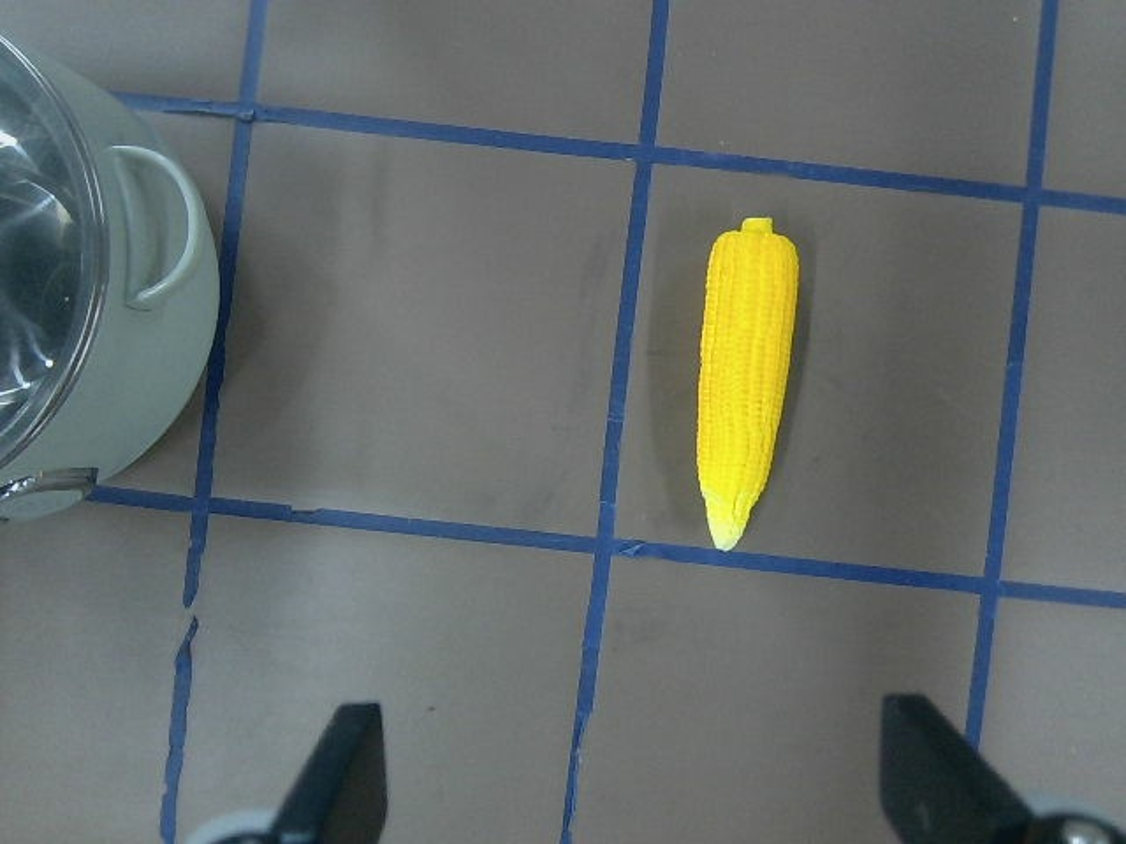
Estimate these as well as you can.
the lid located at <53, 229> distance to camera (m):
0.455
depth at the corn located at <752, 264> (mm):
451
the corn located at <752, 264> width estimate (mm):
48
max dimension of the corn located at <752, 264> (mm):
191
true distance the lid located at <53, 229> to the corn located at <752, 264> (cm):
39.0
